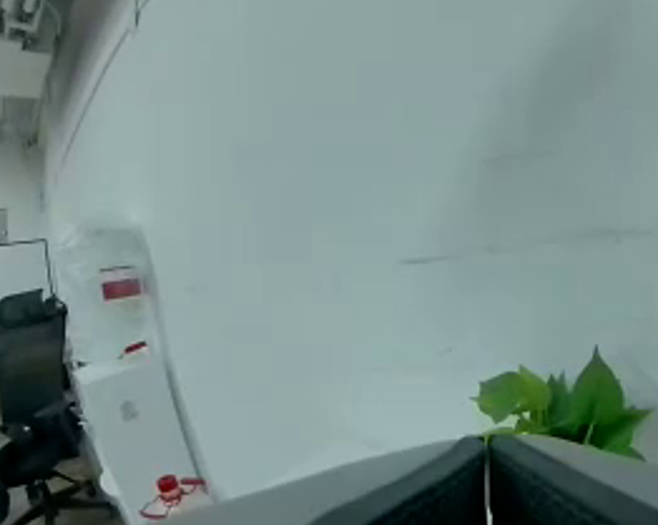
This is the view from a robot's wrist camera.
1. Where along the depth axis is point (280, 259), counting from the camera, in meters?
I'd estimate 0.780 meters.
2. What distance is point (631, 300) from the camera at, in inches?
Depth: 12.0 inches.
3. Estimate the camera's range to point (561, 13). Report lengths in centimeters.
Roughly 33.1 centimeters.
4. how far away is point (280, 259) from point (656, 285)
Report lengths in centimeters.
65.0 centimeters or so.
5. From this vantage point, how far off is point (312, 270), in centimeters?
Point (312, 270) sits about 70.6 centimeters away.
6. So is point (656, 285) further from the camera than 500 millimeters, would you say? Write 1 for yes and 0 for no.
0
